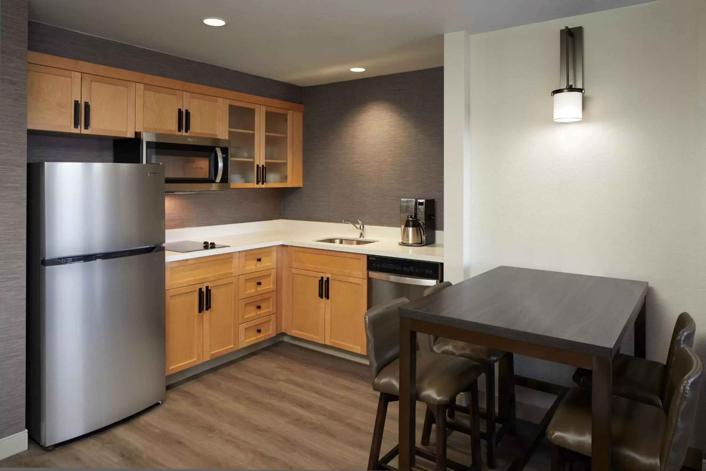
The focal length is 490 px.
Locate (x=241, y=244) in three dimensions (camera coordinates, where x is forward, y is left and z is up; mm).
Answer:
(4070, 928, -71)

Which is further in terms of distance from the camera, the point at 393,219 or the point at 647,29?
the point at 393,219

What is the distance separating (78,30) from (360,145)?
236 cm

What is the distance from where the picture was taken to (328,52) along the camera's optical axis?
3615 mm

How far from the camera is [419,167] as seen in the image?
421 cm

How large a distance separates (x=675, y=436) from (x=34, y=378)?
118 inches

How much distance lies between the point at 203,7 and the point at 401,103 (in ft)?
6.57

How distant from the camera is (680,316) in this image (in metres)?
2.24

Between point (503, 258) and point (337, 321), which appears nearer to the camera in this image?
point (503, 258)

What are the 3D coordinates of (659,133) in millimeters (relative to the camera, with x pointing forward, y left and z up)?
(2623, -1637, 543)

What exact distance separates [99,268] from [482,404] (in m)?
2.55

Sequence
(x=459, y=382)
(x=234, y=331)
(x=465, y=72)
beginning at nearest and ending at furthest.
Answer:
1. (x=459, y=382)
2. (x=465, y=72)
3. (x=234, y=331)

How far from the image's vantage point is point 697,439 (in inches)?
99.9

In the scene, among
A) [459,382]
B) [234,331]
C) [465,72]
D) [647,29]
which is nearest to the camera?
[459,382]

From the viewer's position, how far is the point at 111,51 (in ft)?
11.1

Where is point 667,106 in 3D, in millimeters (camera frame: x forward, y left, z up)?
(2594, -1663, 680)

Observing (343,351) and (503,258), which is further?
(343,351)

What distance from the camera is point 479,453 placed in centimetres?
228

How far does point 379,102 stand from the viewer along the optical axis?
4.41 metres

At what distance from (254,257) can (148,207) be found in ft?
3.83

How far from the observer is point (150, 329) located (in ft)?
10.2

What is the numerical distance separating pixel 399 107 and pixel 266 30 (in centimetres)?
153

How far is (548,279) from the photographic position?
274 cm
